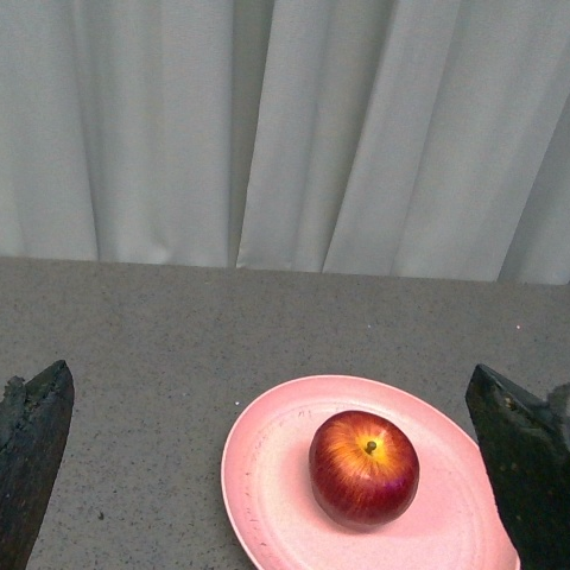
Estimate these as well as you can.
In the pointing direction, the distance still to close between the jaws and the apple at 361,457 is 15.5 cm.
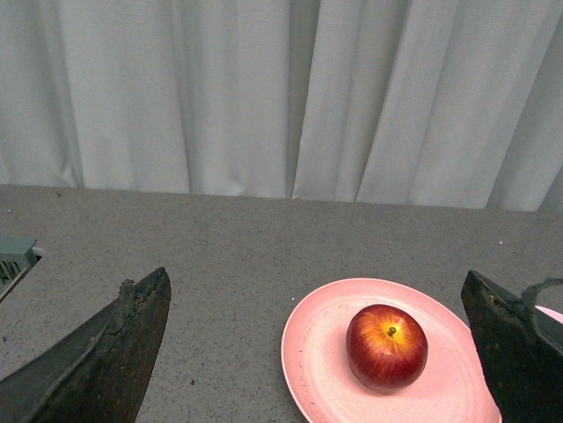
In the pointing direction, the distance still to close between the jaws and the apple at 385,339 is 15.5 cm.
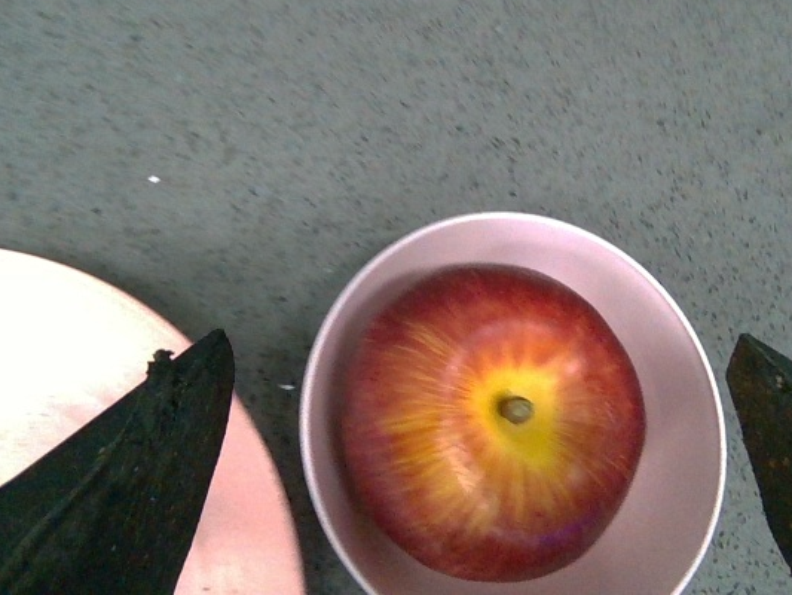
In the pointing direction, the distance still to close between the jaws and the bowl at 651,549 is 2.3 cm.
